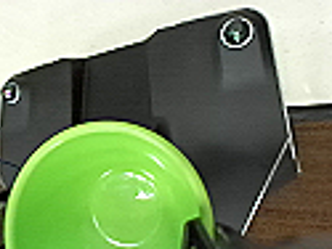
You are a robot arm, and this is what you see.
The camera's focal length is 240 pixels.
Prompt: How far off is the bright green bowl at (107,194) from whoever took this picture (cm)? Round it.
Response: 17 cm

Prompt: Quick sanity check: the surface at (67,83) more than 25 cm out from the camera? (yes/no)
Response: yes

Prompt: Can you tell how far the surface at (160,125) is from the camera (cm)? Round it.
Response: 44 cm

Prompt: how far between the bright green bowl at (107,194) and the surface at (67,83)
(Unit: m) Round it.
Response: 0.44 m

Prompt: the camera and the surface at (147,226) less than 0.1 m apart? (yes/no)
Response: no

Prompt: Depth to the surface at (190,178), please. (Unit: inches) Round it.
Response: 6 in

